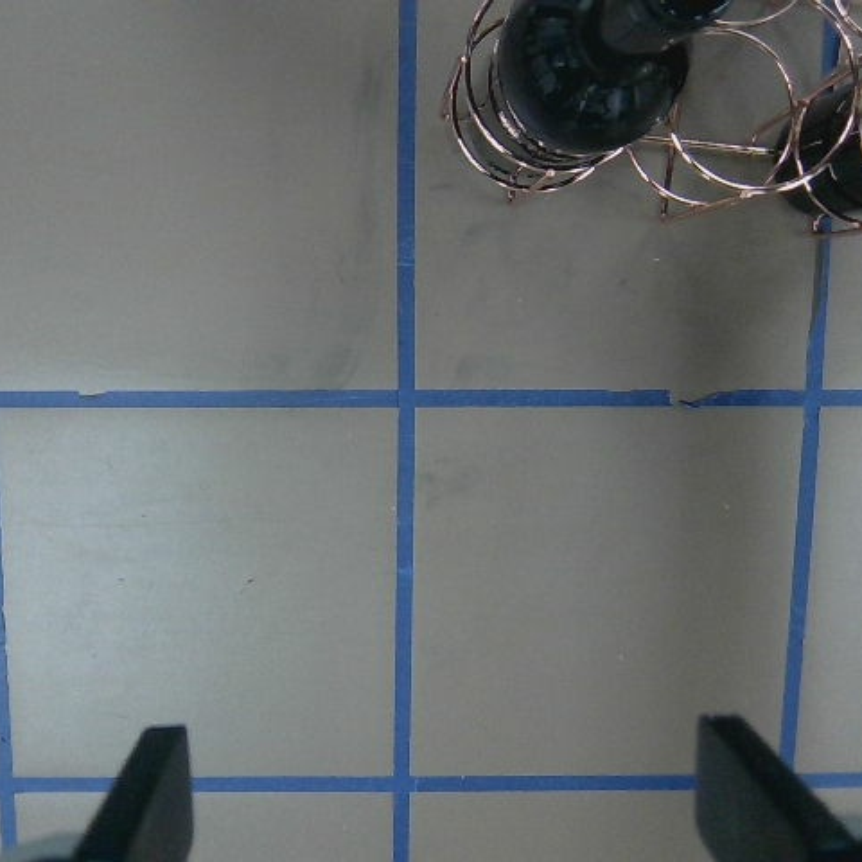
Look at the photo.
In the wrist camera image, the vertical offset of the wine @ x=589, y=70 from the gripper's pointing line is 17.1 centimetres up.
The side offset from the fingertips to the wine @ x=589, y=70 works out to 6.1 centimetres to the right.
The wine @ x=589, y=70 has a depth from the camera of 28.6 centimetres.
